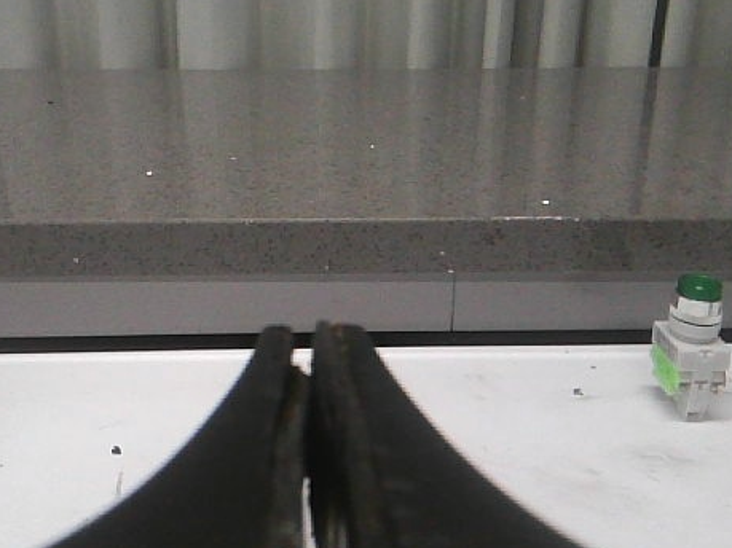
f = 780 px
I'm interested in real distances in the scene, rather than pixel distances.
Tell me how far it is between pixel <637, 501> and pixel <606, 473>. Answer in a sentence.
The distance from pixel <637, 501> to pixel <606, 473> is 0.9 inches.
Pixel <24, 42> nearer to the lens than pixel <362, 336>? Reply YES or NO.
NO
how far is pixel <702, 421> from pixel <24, 42> in real life
Answer in a sentence.
From pixel <24, 42> to pixel <702, 421> it is 38.0 inches.
Tell me the distance from the camera to pixel <485, 249>. Answer in a sentence.
Judging by eye, pixel <485, 249> is 20.7 inches from the camera.
Pixel <120, 489> or pixel <702, 421>, which one's closer? Answer in a sentence.
Of pixel <702, 421> and pixel <120, 489>, nearest the camera position is pixel <120, 489>.
